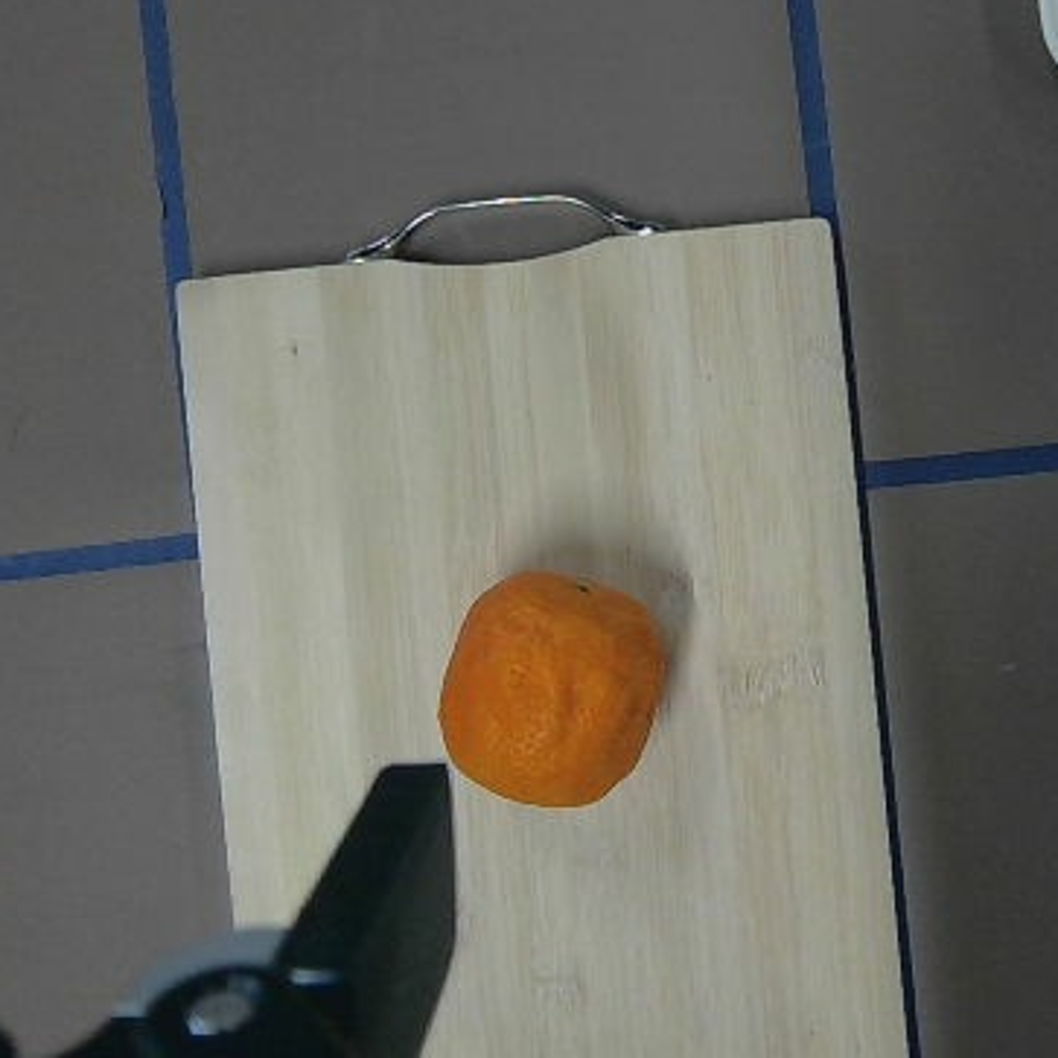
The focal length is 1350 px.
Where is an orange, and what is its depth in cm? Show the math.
Location: (549, 692)
Opposite edges: (516, 803), (588, 585)
Span in the image = √((588 - 516)² + (803 - 585)²) = 230 px
Physical span ≈ 7.3 cm
Distance = focal length · physical span / span in the image = 1350 · 7.3 / 230 = 42.8 cm
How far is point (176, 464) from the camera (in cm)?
50.5
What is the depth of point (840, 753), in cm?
48.5
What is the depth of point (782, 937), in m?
0.49
